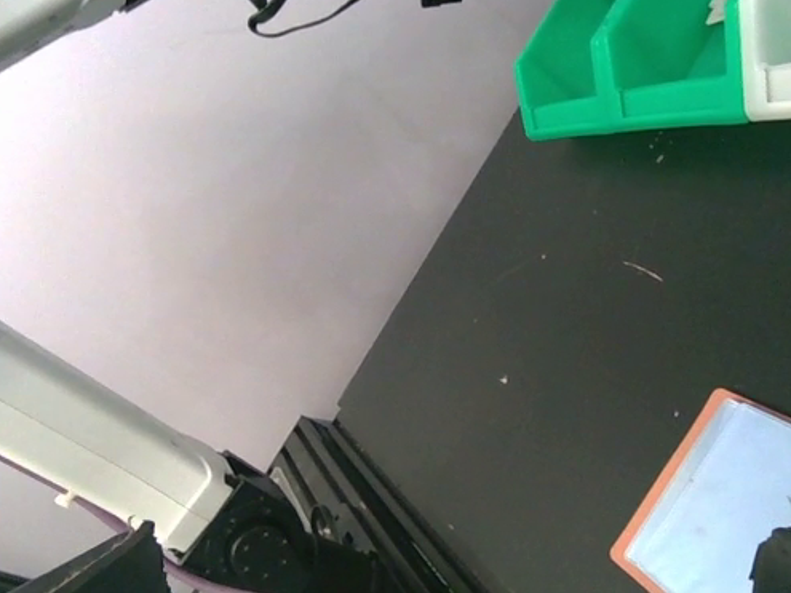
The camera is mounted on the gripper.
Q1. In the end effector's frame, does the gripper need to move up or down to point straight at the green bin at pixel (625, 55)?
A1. up

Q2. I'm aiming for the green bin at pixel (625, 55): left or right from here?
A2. right

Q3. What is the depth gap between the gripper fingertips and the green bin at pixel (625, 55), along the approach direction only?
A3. approx. 42.6 cm

